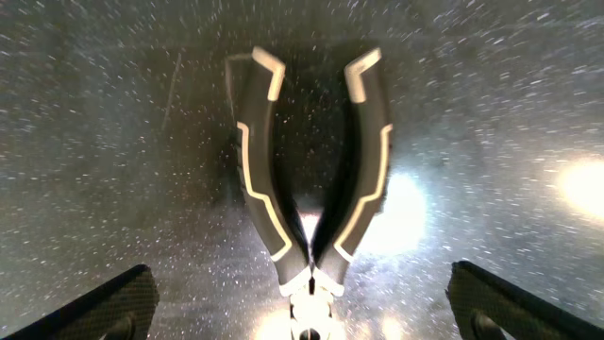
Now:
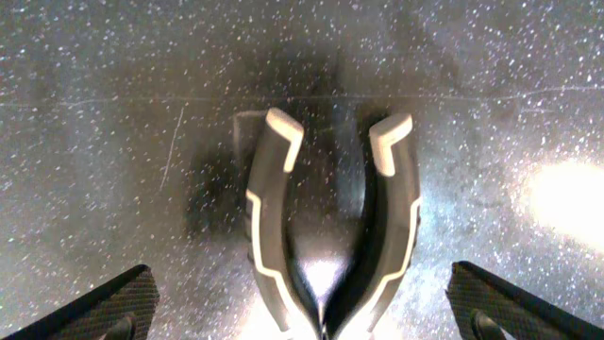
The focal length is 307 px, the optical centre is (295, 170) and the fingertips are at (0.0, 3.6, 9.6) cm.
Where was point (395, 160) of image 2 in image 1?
[366, 87]
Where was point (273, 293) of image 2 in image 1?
[263, 216]
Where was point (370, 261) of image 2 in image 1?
[349, 188]
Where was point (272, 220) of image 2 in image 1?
[259, 146]
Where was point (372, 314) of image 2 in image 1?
[352, 236]
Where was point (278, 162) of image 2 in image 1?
[263, 93]
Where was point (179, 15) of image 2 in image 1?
out of view
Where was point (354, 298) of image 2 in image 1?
[336, 222]
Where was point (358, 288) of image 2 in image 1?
[339, 213]
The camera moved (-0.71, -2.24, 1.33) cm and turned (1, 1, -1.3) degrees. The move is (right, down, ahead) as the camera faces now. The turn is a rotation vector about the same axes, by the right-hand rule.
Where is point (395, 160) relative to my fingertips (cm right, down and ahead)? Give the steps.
Same point in image 1: (366, 87)
Lens distortion: small
With the camera's turn undone = (366, 87) rotated by (-1, -1, 1.3) degrees = (362, 95)
Disparity in y = 95 - 160 = -65 px
Pixels from centre = 95 - 170 = -75 px
Depth = (focal length × move down - pixels from centre × move ahead) / disparity = (307 × (-2.24) - (-75) × 1.33) / (-65) = (-687.68 - (-99.75)) / (-65) = -587.93 / (-65) = 9.0 cm
Right of the camera = (x - centre x) × depth / focal length = (395 - 295) × 9.0 / 307 = 2.9 cm
Down from the camera = (y - centre y) × depth / focal length = (160 - 170) × 9.0 / 307 = -0.3 cm
Offset = (right, down, depth) - fingertips = (2.9, -0.3, 9.0) - (0.0, 3.6, 9.6) = (2.9, -3.9, -0.6) cm
Is that point where the fingertips would close? no
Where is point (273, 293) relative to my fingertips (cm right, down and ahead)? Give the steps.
Same point in image 1: (263, 216)
Lens distortion: small
With the camera's turn undone = (263, 216) rotated by (-1, -1, 1.3) degrees = (256, 221)
Disparity in y = 221 - 293 = -72 px
Pixels from centre = 221 - 170 = 51 px
Depth = (focal length × move down - pixels from centre × move ahead) / disparity = (307 × (-2.24) - 51 × 1.33) / (-72) = (-687.68 - 67.83) / (-72) = -755.51 / (-72) = 10.5 cm
Right of the camera = (x - centre x) × depth / focal length = (273 - 295) × 10.5 / 307 = -0.8 cm
Down from the camera = (y - centre y) × depth / focal length = (293 - 170) × 10.5 / 307 = 4.2 cm
Offset = (right, down, depth) - fingertips = (-0.8, 4.2, 10.5) - (0.0, 3.6, 9.6) = (-0.8, 0.6, 0.9) cm
Is that point where the fingertips would close? yes
